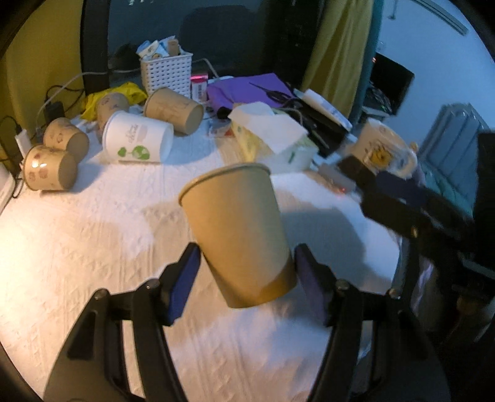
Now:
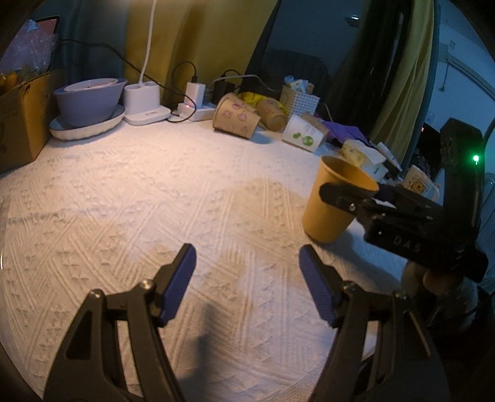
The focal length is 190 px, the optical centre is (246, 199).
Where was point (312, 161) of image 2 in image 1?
[151, 191]
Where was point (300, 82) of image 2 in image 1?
[155, 44]
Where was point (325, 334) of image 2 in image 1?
out of view
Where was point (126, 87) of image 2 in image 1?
out of view
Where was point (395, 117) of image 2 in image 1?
[335, 50]
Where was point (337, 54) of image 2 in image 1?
out of view
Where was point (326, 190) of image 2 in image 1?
moved
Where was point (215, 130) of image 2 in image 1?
[41, 191]
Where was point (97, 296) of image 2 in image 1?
on the gripper
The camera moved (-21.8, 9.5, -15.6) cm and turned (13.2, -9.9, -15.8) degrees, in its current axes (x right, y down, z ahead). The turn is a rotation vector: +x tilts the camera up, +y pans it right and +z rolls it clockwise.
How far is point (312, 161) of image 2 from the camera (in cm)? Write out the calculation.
Same point in image 1: (151, 191)
Lens distortion: too large to triangulate
Depth by eye ≈ 38.1 cm
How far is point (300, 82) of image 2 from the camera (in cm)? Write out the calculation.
Same point in image 1: (155, 44)
Lens distortion: too large to triangulate
Depth by eye ≈ 49.5 cm
